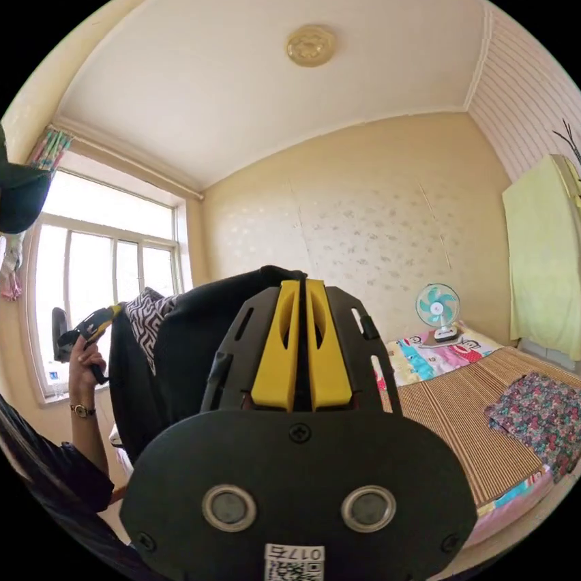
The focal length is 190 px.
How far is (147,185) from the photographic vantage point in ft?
5.777

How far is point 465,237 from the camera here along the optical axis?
1.408 meters

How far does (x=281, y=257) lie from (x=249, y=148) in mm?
1527

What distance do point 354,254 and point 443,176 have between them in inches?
54.55

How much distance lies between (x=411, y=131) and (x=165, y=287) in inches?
139.61

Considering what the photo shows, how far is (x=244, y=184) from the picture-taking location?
7.521 ft

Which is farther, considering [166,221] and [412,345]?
[166,221]

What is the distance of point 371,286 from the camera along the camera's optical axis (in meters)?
1.803

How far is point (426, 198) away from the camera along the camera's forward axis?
5.056 ft

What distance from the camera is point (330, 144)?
1.891 metres

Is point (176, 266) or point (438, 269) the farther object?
point (176, 266)

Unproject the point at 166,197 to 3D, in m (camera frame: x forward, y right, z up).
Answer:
(2.088, -1.691, 1.232)

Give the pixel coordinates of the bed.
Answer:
(469, 415)

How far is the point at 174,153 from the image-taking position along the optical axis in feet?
5.735

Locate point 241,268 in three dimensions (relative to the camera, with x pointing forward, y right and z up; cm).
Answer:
(228.6, -60.6, 26.7)

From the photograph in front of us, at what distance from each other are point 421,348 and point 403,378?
0.465 m

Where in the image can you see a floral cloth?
(548, 415)

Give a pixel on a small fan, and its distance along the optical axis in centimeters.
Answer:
(437, 310), 131.6 centimeters

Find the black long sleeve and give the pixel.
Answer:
(197, 354)

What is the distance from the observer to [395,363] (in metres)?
1.268
